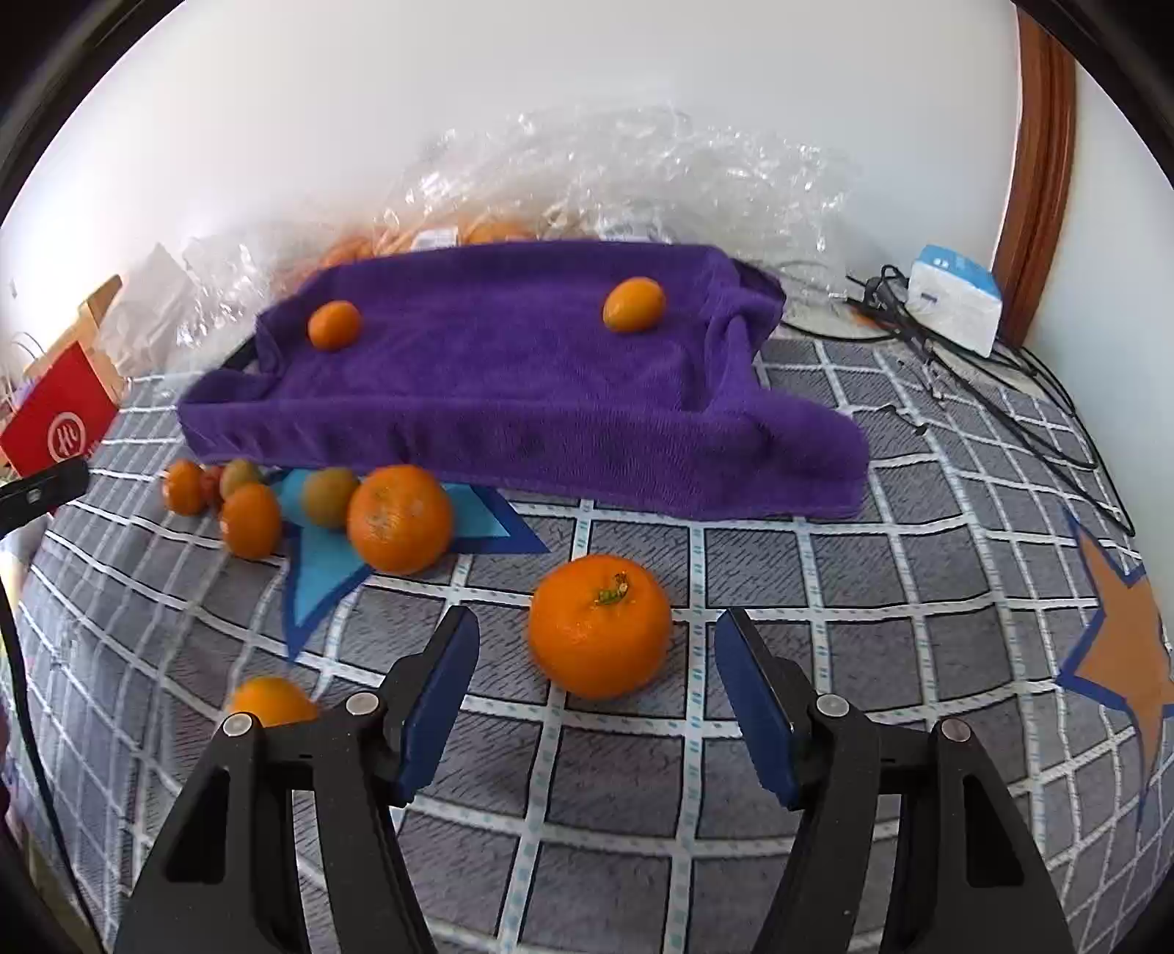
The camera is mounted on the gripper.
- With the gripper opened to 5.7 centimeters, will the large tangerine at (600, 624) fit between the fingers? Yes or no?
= yes
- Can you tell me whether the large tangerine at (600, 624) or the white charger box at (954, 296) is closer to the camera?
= large tangerine
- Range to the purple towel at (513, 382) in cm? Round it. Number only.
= 22
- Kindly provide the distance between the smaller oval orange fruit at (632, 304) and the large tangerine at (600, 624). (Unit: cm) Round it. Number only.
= 19
